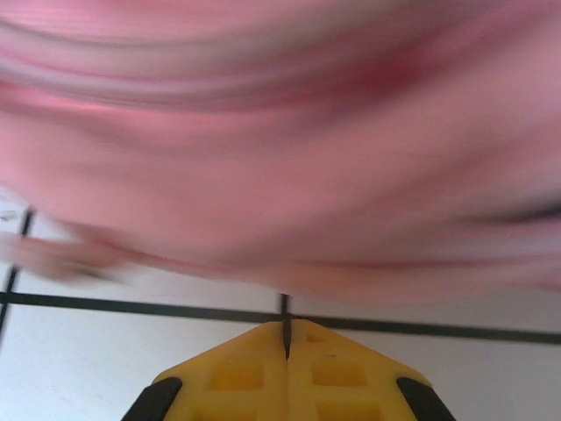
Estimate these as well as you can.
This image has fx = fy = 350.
**Question:** dist pixel 522,349 to pixel 110,266 (inches)?
**Answer:** 5.6

**Question:** How far into the scene is pixel 100,24, counting from the camera (inches)?
**Answer:** 5.5

**Question:** If I'm looking through this camera, how far away is pixel 110,266 (inches)?
**Answer:** 4.9

